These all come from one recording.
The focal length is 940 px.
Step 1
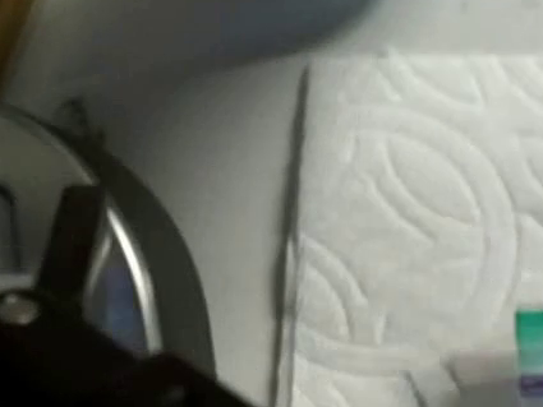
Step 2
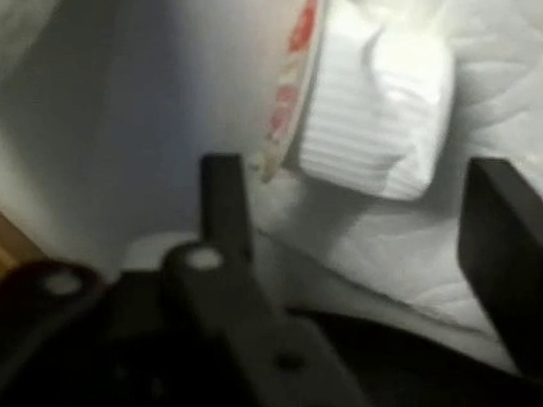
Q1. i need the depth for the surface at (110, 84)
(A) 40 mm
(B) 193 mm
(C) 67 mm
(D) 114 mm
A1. (B) 193 mm

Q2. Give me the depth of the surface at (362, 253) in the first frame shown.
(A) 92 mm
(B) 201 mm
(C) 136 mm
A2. (B) 201 mm

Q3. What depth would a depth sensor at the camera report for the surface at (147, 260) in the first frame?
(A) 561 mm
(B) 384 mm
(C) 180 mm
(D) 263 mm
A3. (C) 180 mm

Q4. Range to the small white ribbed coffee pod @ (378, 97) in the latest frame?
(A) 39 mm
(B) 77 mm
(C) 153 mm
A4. (C) 153 mm

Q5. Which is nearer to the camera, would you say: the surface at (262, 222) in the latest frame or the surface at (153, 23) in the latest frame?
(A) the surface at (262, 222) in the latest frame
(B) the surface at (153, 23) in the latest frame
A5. (B) the surface at (153, 23) in the latest frame

